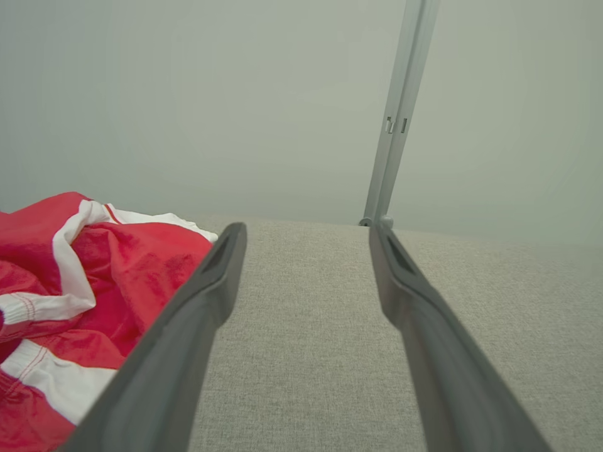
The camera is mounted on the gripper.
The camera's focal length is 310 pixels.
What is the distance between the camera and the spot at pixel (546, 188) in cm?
82.4 cm

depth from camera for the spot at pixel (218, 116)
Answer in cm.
70.0 cm

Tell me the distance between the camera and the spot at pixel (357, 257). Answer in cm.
40.1 cm

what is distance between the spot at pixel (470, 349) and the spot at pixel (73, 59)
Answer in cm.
86.6 cm

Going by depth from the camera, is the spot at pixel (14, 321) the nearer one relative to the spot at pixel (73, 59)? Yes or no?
yes

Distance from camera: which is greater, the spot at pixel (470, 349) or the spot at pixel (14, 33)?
the spot at pixel (14, 33)

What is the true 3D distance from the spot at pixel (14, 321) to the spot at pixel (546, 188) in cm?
107.1 cm

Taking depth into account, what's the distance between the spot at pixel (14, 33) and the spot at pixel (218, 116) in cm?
45.6 cm

